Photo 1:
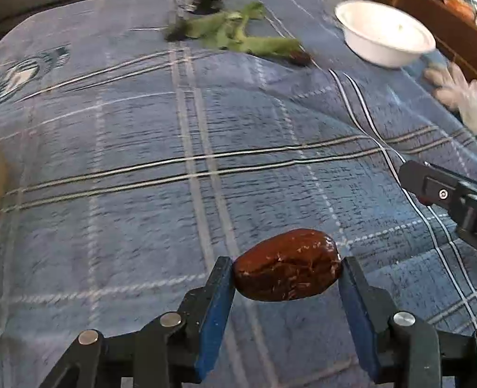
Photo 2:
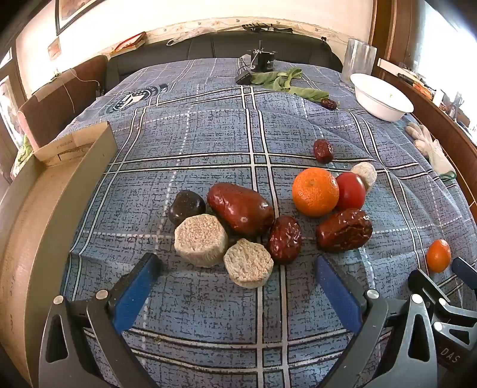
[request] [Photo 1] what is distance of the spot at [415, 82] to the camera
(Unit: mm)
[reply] 304 millimeters
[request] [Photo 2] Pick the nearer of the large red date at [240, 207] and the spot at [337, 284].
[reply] The spot at [337, 284]
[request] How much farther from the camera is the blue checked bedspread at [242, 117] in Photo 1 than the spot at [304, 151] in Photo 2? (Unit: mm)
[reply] 52 millimeters
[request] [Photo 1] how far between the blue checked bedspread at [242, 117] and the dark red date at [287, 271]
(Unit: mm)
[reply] 150 millimeters
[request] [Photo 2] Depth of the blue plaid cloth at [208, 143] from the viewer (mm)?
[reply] 182 millimeters
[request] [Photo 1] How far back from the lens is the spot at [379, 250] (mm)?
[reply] 163 millimeters
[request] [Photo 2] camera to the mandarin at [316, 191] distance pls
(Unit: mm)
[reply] 113 millimeters
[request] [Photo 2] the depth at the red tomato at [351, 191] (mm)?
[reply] 117 millimeters
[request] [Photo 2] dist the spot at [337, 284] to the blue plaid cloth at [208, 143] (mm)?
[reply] 167 millimeters
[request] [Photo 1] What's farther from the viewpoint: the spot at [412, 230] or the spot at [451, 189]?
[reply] The spot at [412, 230]
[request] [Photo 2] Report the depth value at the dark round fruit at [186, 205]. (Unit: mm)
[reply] 115 millimeters
